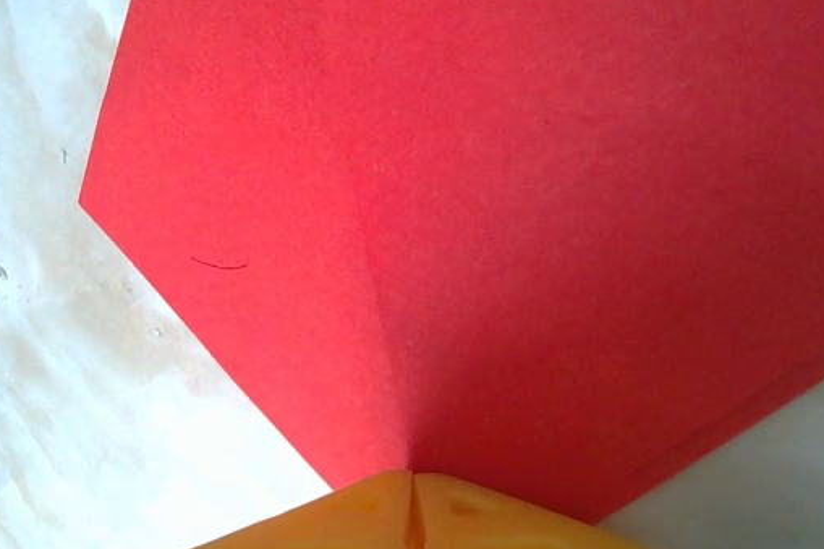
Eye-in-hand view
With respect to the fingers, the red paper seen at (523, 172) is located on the right.
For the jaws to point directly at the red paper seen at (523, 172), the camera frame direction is up.
